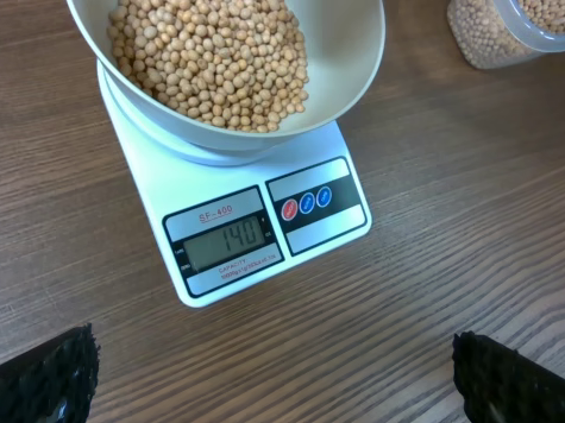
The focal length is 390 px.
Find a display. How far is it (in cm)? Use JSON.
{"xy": [225, 242], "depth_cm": 25.4}
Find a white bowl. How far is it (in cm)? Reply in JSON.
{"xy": [340, 23], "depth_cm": 25.1}
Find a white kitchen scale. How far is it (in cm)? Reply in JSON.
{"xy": [251, 209], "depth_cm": 26.2}
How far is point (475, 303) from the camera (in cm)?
33.0
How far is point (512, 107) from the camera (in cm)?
39.3
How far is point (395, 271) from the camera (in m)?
0.311
